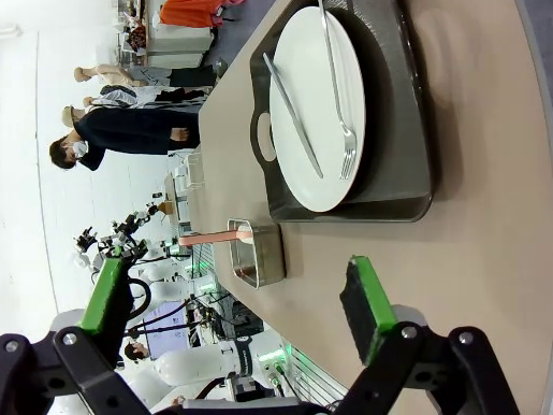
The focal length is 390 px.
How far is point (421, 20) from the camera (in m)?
0.31
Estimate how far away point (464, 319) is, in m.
0.28
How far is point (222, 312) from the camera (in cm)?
219.4
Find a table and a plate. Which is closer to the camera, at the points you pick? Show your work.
Table: pixel (480, 168), depth ~ 26.6 cm
Plate: pixel (320, 104), depth ~ 47.8 cm
Comparison: 26.6 < 47.8
Closer to the camera: table
